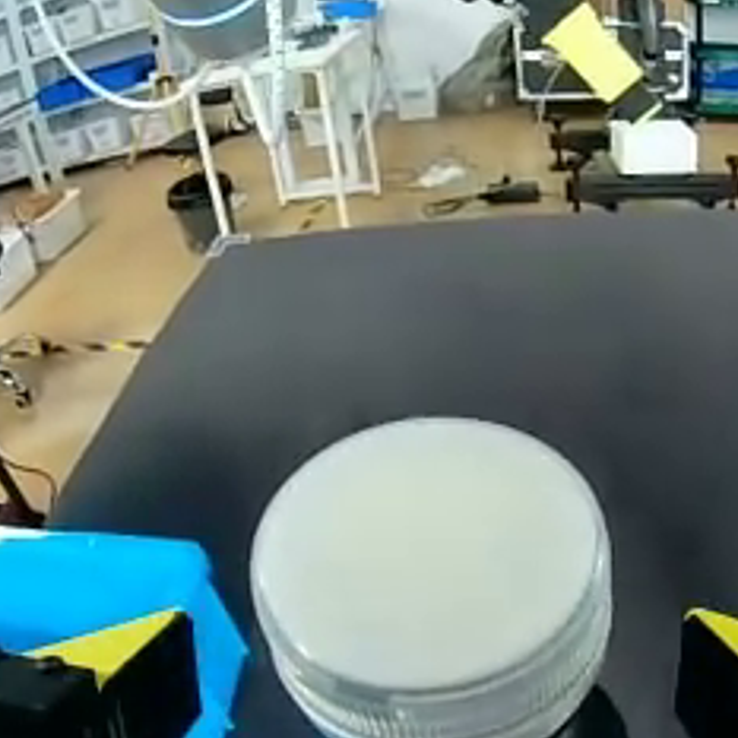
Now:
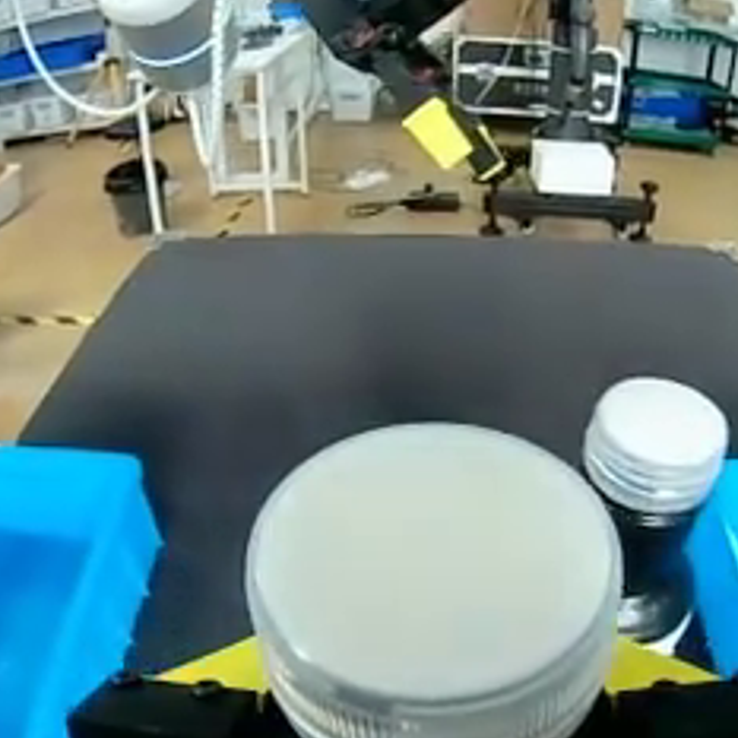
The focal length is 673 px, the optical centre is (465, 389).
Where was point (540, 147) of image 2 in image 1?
[618, 128]
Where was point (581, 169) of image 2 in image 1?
[662, 147]
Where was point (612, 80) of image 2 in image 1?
[680, 56]
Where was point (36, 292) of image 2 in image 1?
[105, 317]
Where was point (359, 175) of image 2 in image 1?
[432, 172]
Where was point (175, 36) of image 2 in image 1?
out of view
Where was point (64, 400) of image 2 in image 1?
[112, 442]
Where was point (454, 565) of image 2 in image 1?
moved
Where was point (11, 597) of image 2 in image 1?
hidden
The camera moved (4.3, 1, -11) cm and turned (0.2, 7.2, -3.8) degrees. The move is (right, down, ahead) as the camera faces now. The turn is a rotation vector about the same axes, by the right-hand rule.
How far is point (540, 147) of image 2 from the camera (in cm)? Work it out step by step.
Same point in image 1: (618, 128)
Lens distortion: too large to triangulate
Depth by eye ~ 247.4 cm
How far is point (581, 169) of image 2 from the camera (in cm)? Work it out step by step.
Same point in image 1: (662, 147)
Lens distortion: too large to triangulate
Depth by eye ~ 247.9 cm
